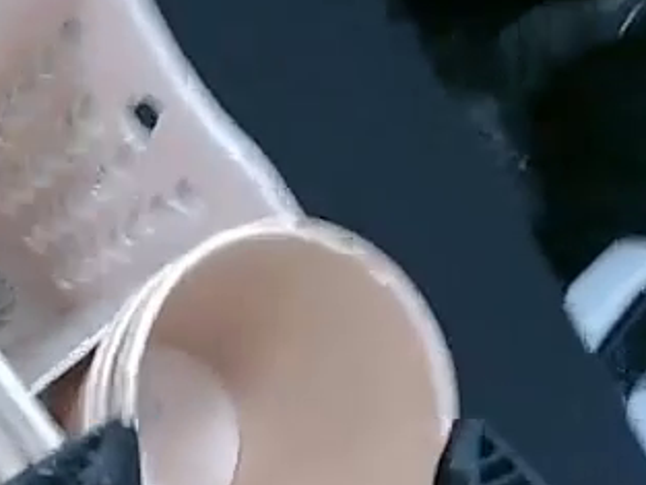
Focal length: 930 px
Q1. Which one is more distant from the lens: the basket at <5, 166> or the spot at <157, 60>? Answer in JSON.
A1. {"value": "basket at <5, 166>"}

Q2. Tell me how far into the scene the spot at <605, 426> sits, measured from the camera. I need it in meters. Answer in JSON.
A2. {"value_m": 0.48}

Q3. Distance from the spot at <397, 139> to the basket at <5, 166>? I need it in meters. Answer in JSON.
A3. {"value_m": 0.20}

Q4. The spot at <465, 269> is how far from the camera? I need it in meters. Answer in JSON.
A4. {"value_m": 0.45}

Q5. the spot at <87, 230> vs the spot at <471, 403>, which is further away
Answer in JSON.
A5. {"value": "spot at <471, 403>"}

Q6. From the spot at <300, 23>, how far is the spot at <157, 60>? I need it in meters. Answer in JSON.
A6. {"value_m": 0.19}

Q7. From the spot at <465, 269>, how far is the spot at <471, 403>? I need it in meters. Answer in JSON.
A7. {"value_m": 0.06}

